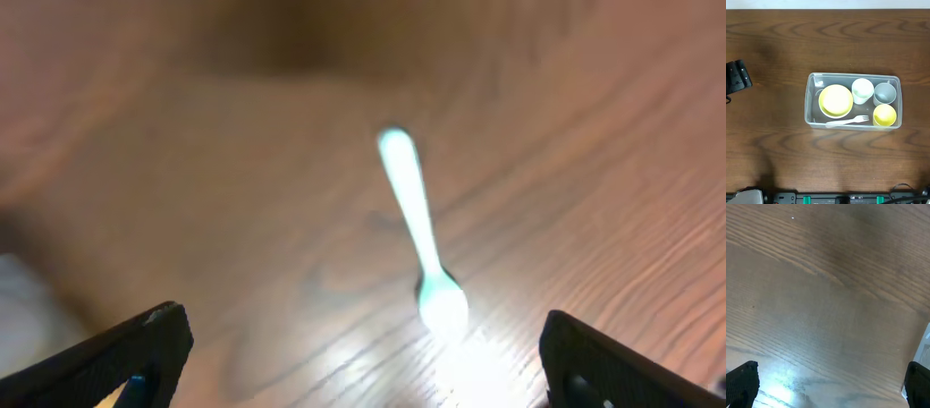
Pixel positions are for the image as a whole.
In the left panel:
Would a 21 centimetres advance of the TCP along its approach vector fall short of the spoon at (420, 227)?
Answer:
No
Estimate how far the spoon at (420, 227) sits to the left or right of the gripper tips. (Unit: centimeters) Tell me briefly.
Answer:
Close to 4.2 centimetres to the right.
